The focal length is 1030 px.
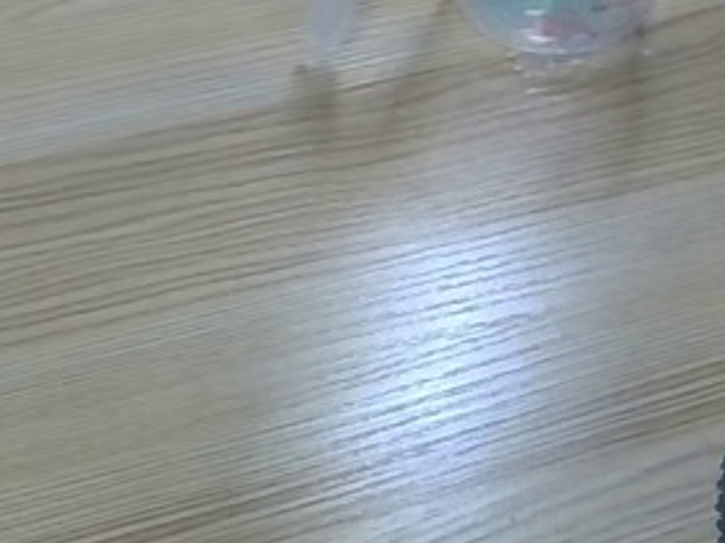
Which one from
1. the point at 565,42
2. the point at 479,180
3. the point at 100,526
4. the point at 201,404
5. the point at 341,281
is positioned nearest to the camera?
the point at 100,526

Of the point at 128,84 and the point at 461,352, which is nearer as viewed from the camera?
the point at 461,352

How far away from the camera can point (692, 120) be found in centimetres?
37.5

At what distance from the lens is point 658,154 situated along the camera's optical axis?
1.197 ft

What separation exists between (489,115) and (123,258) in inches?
5.40

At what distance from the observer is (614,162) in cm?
36.1

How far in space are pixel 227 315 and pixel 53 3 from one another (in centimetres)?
16.6

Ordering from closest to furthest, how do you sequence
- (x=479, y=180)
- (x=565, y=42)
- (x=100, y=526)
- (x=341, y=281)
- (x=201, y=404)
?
(x=100, y=526) < (x=201, y=404) < (x=341, y=281) < (x=479, y=180) < (x=565, y=42)

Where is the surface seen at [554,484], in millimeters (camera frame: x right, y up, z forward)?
(52, -59, 283)

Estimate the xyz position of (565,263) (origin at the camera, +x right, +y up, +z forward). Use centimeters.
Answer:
(6.2, 0.1, 33.2)

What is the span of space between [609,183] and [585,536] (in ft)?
0.424

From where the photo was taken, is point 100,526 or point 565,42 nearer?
point 100,526

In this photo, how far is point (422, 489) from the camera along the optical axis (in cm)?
28.0

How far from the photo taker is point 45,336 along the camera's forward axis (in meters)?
0.304

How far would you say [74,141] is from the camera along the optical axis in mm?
356

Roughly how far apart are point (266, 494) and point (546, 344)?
0.097 metres

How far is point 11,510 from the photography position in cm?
26.8

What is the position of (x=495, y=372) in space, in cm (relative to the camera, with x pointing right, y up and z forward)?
(3.8, -3.0, 30.5)

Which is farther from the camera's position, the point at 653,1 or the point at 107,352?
the point at 653,1

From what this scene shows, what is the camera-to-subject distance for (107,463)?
278mm

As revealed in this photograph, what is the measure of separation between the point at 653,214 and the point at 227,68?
0.514ft

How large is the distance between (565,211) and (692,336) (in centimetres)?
5.8

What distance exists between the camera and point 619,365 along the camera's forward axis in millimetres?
310
